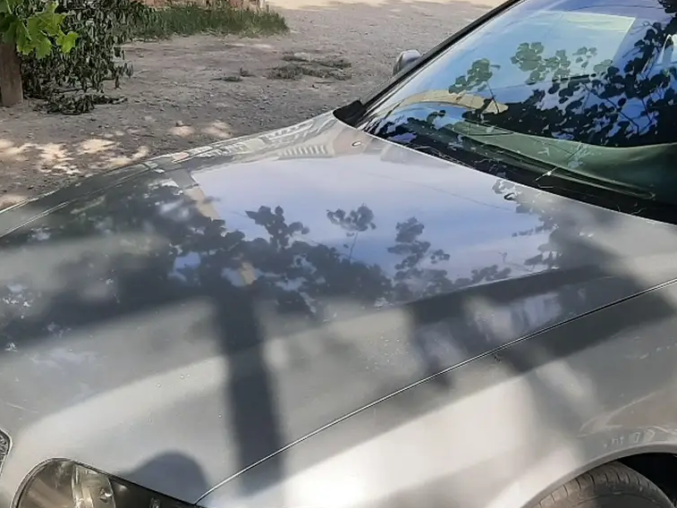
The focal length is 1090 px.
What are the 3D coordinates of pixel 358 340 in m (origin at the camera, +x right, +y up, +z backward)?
(0.04, -0.17, -2.09)

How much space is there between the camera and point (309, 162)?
121 inches

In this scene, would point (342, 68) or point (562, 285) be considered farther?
point (342, 68)

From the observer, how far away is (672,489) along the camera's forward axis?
2.34 meters

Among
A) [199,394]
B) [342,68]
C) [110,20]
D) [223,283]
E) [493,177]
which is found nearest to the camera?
[199,394]

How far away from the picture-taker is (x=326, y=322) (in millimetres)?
2161

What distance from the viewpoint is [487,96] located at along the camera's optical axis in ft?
10.6

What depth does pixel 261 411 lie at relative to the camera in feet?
6.28

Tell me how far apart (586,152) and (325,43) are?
433 inches

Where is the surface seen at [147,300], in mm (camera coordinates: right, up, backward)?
(-395, -97, -2307)

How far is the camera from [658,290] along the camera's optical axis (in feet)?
7.34

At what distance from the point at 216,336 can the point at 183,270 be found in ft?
1.05

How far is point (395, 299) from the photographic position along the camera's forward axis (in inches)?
87.9

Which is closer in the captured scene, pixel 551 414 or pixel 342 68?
pixel 551 414

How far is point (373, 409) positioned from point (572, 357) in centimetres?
43

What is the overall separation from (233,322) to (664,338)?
87cm

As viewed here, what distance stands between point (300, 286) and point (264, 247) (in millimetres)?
229

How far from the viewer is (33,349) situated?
2203 mm

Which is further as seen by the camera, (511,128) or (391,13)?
(391,13)

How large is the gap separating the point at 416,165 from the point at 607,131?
52cm

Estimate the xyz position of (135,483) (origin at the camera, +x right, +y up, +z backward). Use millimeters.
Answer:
(-340, -387, -1855)

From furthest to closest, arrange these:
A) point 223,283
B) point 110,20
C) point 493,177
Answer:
point 110,20 → point 493,177 → point 223,283

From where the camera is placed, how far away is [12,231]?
2.82 m
